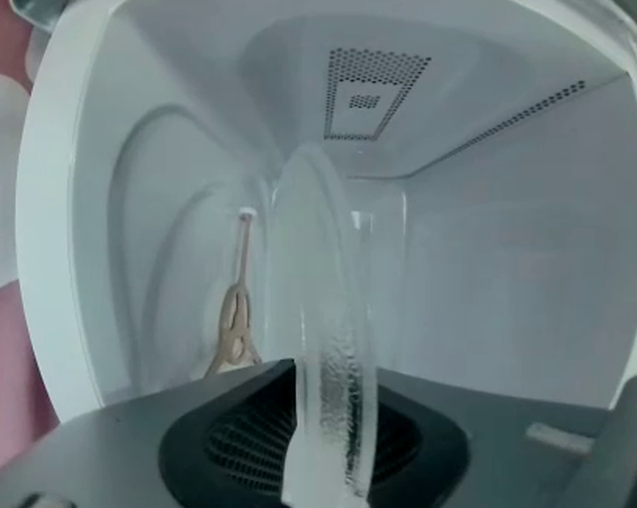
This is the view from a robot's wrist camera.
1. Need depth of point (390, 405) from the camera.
70 millimetres
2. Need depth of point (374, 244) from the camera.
312 millimetres
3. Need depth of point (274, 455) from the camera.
78 millimetres
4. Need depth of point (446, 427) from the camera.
55 millimetres
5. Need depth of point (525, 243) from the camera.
128 millimetres
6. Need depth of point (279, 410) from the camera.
87 millimetres
